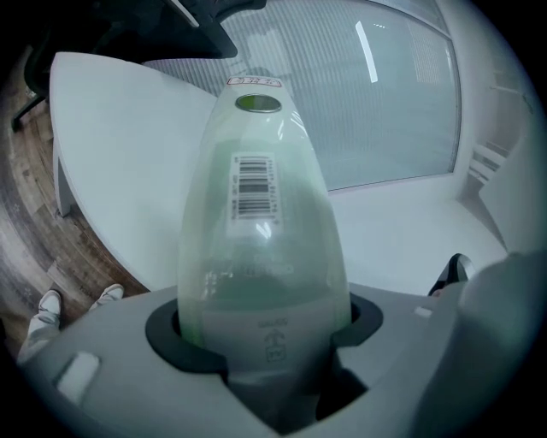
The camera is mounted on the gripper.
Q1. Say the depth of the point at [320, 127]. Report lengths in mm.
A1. 507 millimeters

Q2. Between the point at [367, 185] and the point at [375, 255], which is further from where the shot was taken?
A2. The point at [367, 185]

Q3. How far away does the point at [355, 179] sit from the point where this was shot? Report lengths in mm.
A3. 648 millimeters

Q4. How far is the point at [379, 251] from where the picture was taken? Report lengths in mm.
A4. 566 millimeters

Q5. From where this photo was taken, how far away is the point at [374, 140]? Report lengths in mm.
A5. 505 millimeters

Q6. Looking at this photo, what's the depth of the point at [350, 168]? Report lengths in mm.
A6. 616 millimeters

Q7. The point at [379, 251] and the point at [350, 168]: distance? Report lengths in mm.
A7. 479 millimeters

